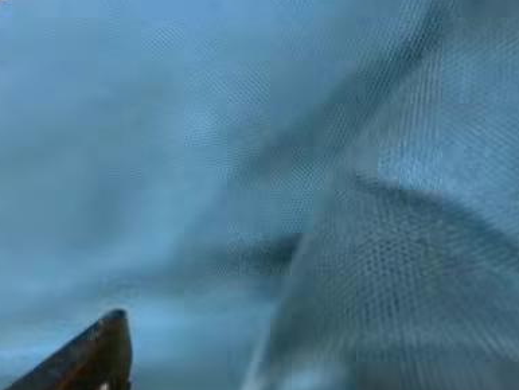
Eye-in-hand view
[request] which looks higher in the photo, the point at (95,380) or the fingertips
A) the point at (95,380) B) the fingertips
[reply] B
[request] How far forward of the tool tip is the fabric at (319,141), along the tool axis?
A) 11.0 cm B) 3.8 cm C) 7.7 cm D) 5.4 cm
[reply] D
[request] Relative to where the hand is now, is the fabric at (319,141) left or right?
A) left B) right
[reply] B
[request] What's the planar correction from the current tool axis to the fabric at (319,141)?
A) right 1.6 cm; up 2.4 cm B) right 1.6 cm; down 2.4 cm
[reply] A
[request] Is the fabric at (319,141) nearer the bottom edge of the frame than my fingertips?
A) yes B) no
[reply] B
